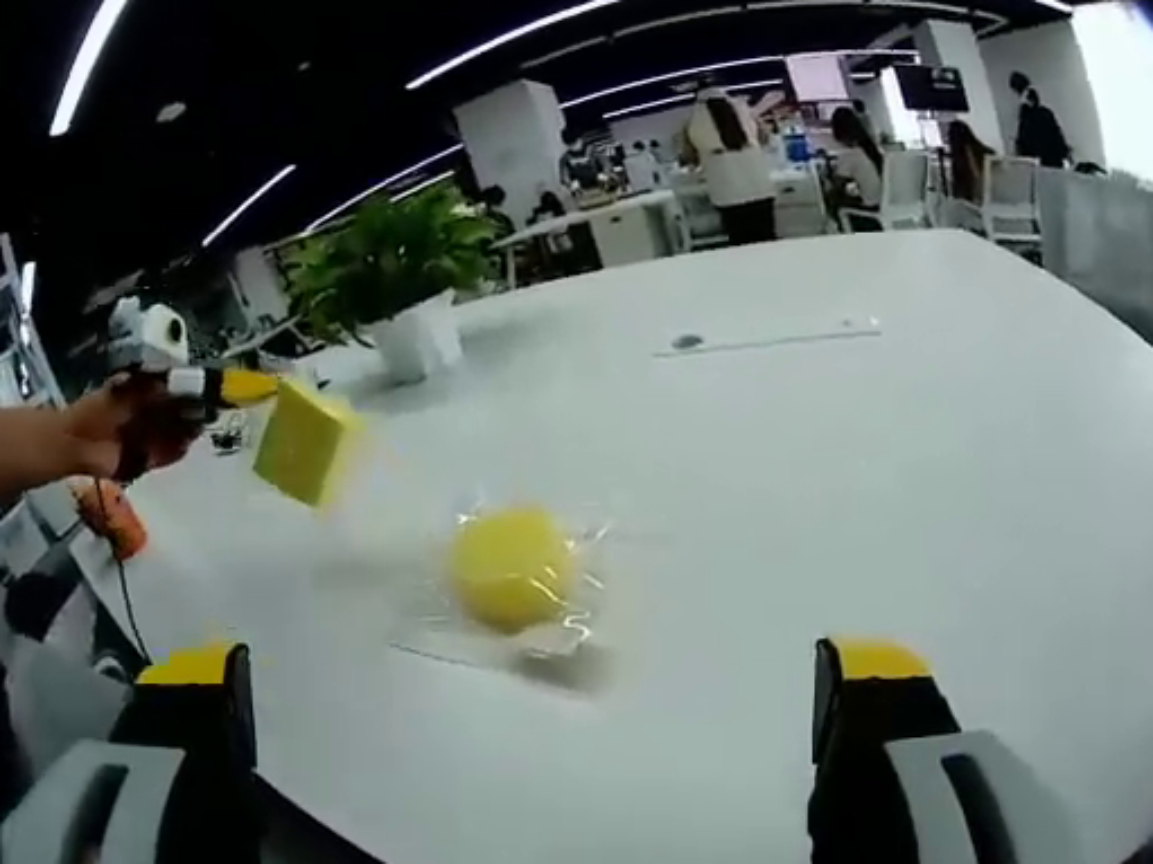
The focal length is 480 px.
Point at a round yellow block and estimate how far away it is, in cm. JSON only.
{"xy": [513, 567], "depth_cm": 28.1}
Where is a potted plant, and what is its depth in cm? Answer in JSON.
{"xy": [377, 278], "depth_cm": 69.9}
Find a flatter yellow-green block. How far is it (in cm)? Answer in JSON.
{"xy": [312, 432], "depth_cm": 33.7}
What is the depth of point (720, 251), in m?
0.962
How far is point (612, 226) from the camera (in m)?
2.955
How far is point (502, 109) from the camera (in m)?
4.728
